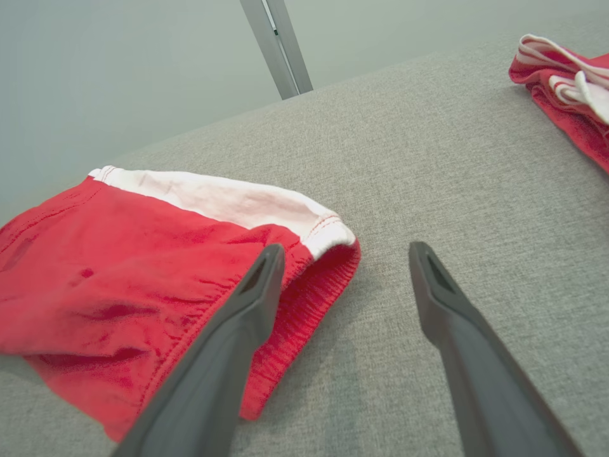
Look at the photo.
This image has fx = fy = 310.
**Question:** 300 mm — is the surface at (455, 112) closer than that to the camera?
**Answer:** yes

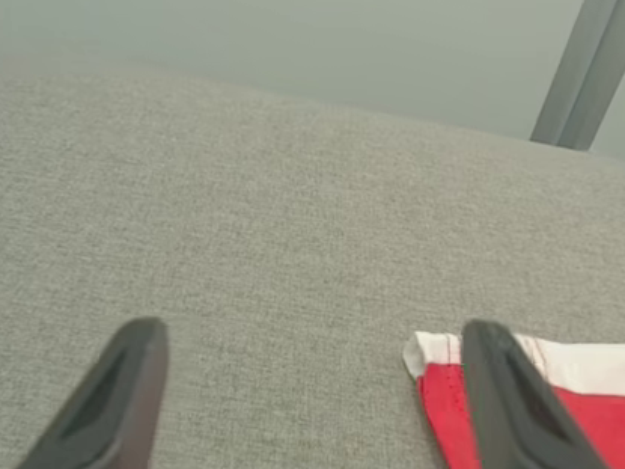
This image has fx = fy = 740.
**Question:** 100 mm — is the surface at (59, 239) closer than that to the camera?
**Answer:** no

